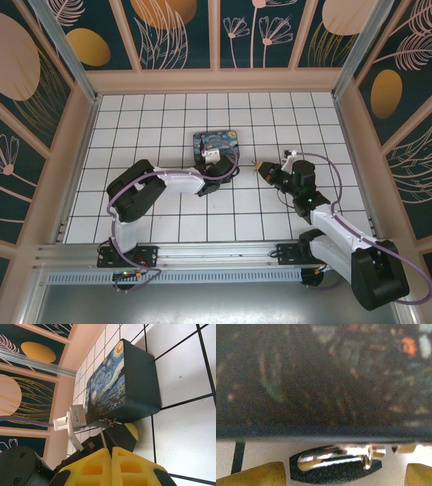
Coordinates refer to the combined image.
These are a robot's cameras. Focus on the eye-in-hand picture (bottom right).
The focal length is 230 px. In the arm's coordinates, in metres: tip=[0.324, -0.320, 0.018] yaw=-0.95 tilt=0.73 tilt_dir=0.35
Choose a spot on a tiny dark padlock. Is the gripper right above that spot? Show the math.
Tiny dark padlock: pixel (334, 466)
Where the gripper would land: (345, 474)
Error right in the picture ~ -0.005 m
Error up in the picture ~ 0.003 m
Picture right, in the arm's axes = (cos(yaw), sin(yaw)) = (cos(-0.95), sin(-0.95)) = (0.582, -0.813)
Picture up, in the arm's axes = (-sin(yaw), cos(yaw)) = (0.813, 0.582)
Move = error right * picture right + error up * picture up = -0.005 * (0.582, -0.813) + 0.003 * (0.813, 0.582) = (0.000, 0.006) m
New position = tip + move = (0.324, -0.320) + (0.000, 0.006) = (0.324, -0.314) m
Distance to move = sqrt(0.000**2 + 0.006**2) = 0.006 m
Lined up (within 0.02 m)? 0.006 < 0.02, so yes
